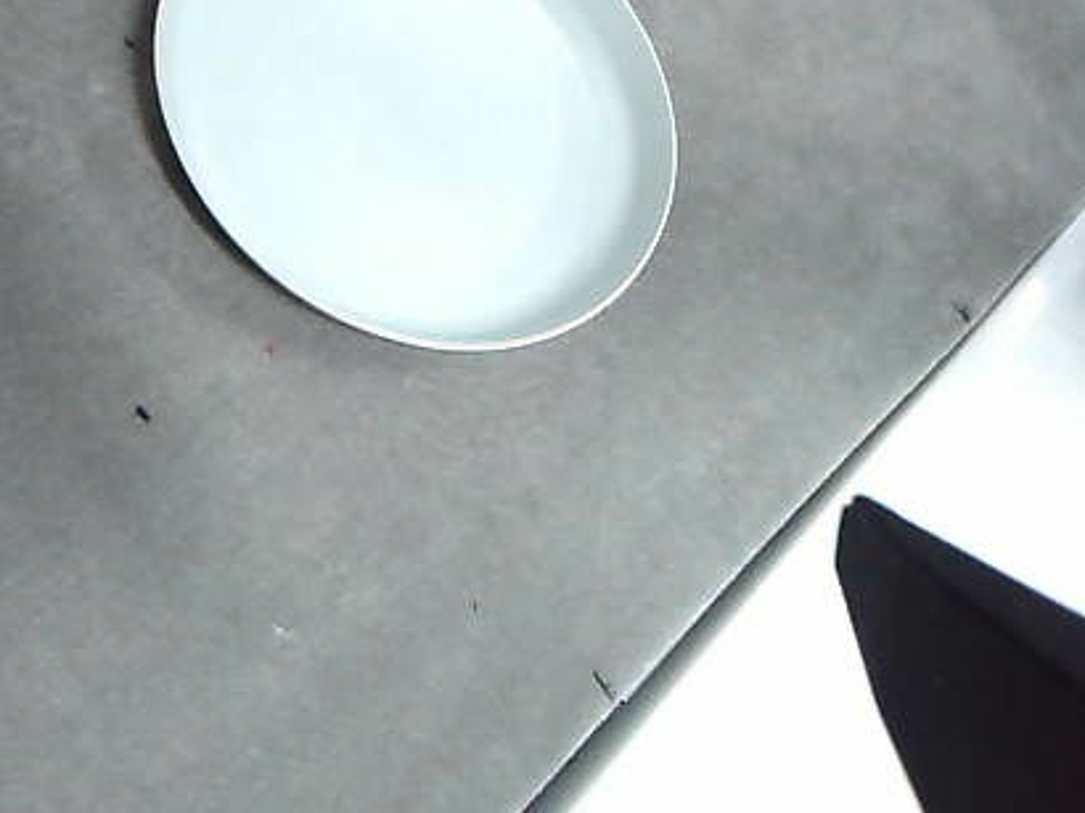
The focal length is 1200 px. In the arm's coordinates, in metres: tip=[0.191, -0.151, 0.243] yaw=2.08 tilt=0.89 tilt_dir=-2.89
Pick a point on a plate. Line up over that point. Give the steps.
Plate: pixel (411, 94)
Spot straight below the gripper: (149, 759)
Error right in the picture ≈ 0.068 m
Error up in the picture ≈ 0.214 m
Picture right, in the arm's axes = (cos(yaw), sin(yaw)) = (cos(2.08), sin(2.08)) = (-0.487, 0.873)
Picture up, in the arm's axes = (-sin(yaw), cos(yaw)) = (-0.873, -0.487)
Move = error right * picture right + error up * picture up = 0.068 * (-0.487, 0.873) + 0.214 * (-0.873, -0.487) = (-0.220, -0.045) m
New position = tip + move = (0.191, -0.151) + (-0.220, -0.045) = (-0.029, -0.196) m
Length of the move = sqrt((-0.220)^2 + (-0.045)^2) = 0.225 m
Lined up to begin with (within 0.02 m)? 0.225 >= 0.02, so no
